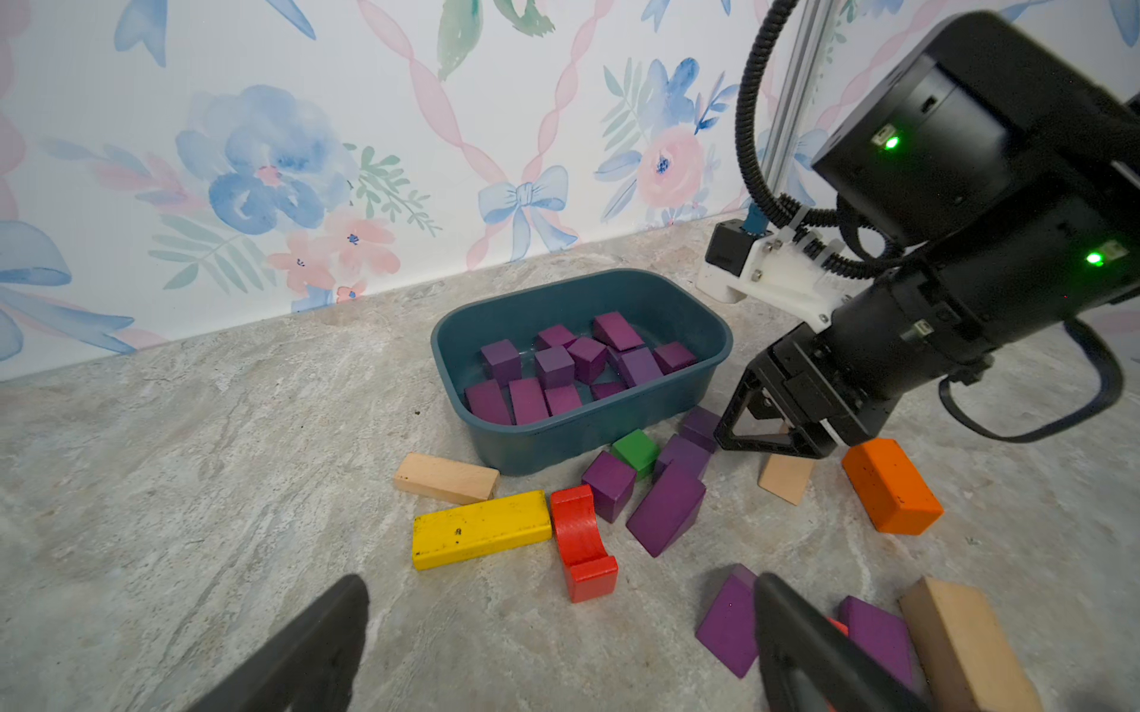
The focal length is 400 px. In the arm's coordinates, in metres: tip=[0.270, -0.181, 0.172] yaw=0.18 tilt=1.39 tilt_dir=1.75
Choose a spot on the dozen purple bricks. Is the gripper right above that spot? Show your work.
Dozen purple bricks: at (556, 366)
Where the gripper would land: below the picture
Offset right in the picture: about -0.006 m
Offset up in the picture: about 0.237 m
Picture right, in the arm's axes = (cos(yaw), sin(yaw)) = (cos(0.18), sin(0.18)) = (0.984, 0.179)
Picture up, in the arm's axes = (-sin(yaw), cos(yaw)) = (-0.179, 0.984)
Move = offset right * picture right + offset up * picture up = -0.006 * (0.984, 0.179) + 0.237 * (-0.179, 0.984) = (-0.048, 0.232) m
Goal = tip + move = (0.270, -0.181) + (-0.048, 0.232) = (0.222, 0.051) m
Length of the move = sqrt((-0.048)^2 + 0.232^2) = 0.237 m
Lined up (within 0.02 m)? 0.237 >= 0.02, so no
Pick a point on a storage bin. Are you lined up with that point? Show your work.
Storage bin: at (556, 437)
Where the gripper would land: below the picture
Offset right in the picture: about -0.005 m
Offset up in the picture: about 0.150 m
Picture right, in the arm's axes = (cos(yaw), sin(yaw)) = (cos(0.18), sin(0.18)) = (0.984, 0.179)
Picture up, in the arm's axes = (-sin(yaw), cos(yaw)) = (-0.179, 0.984)
Move = offset right * picture right + offset up * picture up = -0.005 * (0.984, 0.179) + 0.150 * (-0.179, 0.984) = (-0.032, 0.147) m
Goal = tip + move = (0.270, -0.181) + (-0.032, 0.147) = (0.238, -0.034) m
Length of the move = sqrt((-0.032)^2 + 0.147^2) = 0.150 m
Lined up (within 0.02 m)? 0.150 >= 0.02, so no
